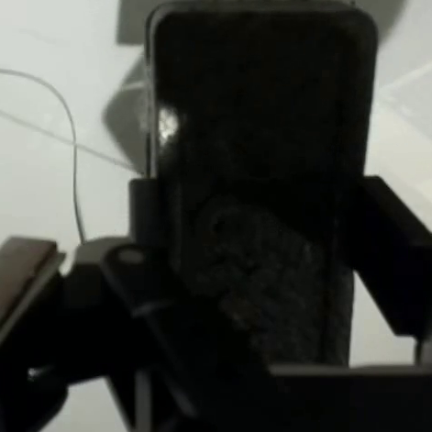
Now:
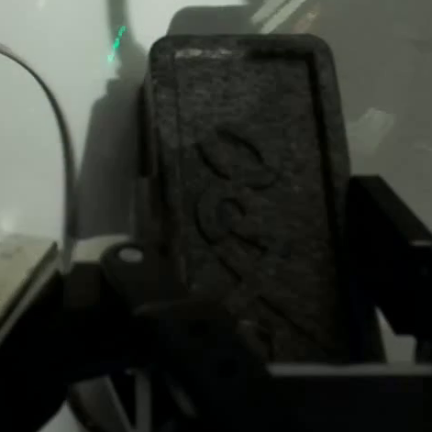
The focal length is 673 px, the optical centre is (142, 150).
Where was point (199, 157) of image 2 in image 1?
moved
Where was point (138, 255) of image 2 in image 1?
on the gripper
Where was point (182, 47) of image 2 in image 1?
moved
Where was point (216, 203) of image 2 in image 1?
moved
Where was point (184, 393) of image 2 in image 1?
on the gripper
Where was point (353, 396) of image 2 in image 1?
on the gripper
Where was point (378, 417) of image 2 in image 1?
on the gripper
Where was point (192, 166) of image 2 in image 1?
moved
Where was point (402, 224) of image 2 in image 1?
on the gripper
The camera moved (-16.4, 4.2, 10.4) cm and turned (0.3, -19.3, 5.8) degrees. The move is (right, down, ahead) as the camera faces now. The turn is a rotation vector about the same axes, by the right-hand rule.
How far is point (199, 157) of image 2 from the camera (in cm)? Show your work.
Match in image 1: it moved, so can't triangulate
Estimated depth ≈ 17.0 cm
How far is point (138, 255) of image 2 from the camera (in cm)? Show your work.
Match in image 1: it moves with the camera, so can't triangulate
Estimated depth ≈ 12.3 cm
